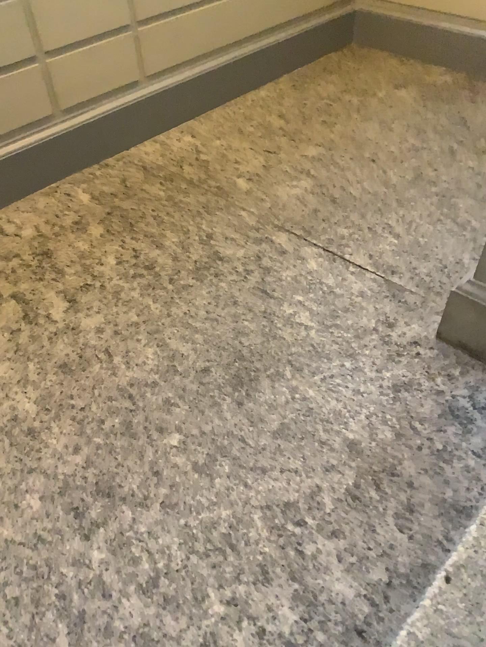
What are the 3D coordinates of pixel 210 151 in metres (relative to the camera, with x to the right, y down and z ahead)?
(-0.19, -1.01, 3.30)

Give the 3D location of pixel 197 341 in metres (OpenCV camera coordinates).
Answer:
(-0.18, 0.10, 2.17)

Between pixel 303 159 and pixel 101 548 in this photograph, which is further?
pixel 303 159

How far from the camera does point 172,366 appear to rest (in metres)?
2.08

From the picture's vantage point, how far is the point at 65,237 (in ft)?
8.89

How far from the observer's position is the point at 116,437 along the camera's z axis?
1.86 m

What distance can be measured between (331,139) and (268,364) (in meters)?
1.89

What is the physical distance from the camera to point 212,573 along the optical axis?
153 cm

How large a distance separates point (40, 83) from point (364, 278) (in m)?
1.95

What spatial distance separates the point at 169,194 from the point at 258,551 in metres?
1.99

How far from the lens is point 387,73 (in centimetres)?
407

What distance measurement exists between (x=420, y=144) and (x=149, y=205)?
169 centimetres

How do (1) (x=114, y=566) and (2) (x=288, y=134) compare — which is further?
(2) (x=288, y=134)

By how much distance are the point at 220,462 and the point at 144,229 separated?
1.39 metres

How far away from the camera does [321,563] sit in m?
1.54

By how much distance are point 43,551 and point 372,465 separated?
41.2 inches

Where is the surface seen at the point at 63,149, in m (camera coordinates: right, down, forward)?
(-1.00, -0.94, 3.01)

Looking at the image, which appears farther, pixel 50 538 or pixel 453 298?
pixel 453 298

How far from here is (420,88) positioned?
3865 mm

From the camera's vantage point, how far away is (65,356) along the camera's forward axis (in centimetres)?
214

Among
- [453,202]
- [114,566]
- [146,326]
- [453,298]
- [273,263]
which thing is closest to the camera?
[114,566]

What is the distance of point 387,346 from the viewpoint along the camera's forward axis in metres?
2.12

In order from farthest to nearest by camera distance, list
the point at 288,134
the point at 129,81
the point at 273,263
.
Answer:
the point at 288,134, the point at 129,81, the point at 273,263
